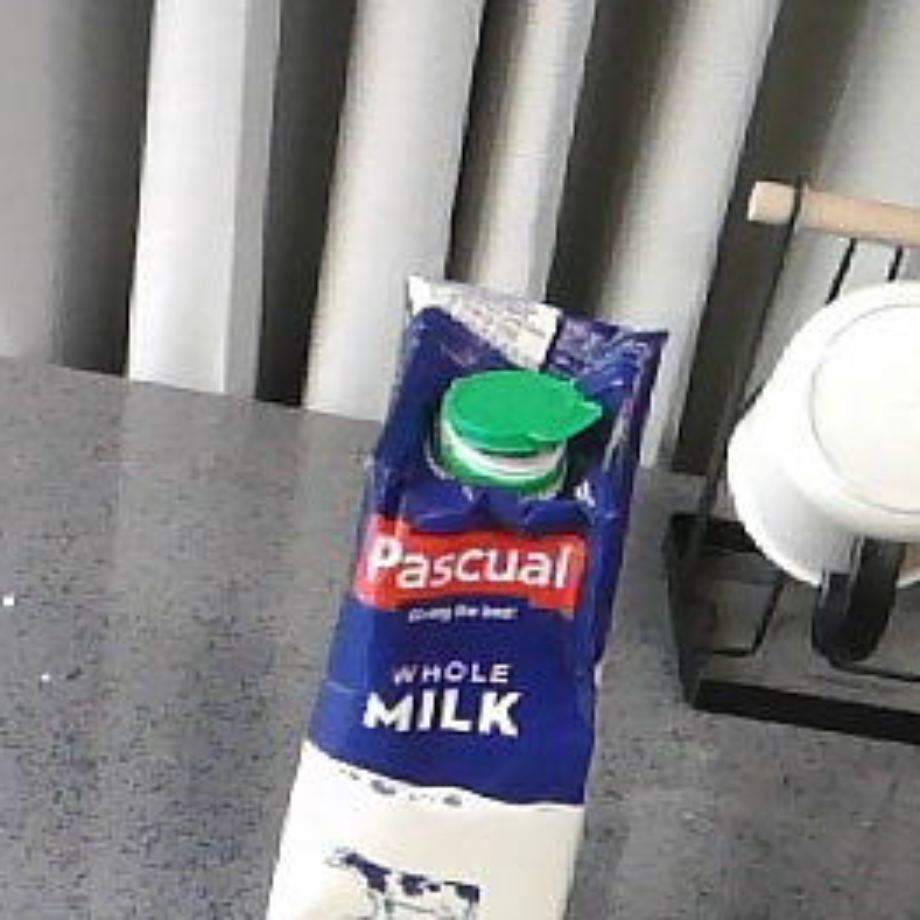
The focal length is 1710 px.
Prompt: Copying the photo's arrangement of the cup and the green cap at 508,421 onto a shelf, which side would the cup occupy, left or right?
Response: right

Prompt: If the two were slid sideways, each keeping its distance from the camera, until they overlapped in the picture, which of the green cap at 508,421 or the cup would be partly hidden?
Response: the cup

Prompt: Ignoring the half of the frame that the cup is missing from, which half remains to look at, left or right?
Response: right

Prompt: Which wording, closer to or farther from, turns 'the cup is ___ the lens than the green cap at 508,421' into a correct statement?
Response: farther from

Prompt: On a crowded shelf, which would be harder to squeeze into a gap, the cup or the green cap at 508,421?
Response: the cup

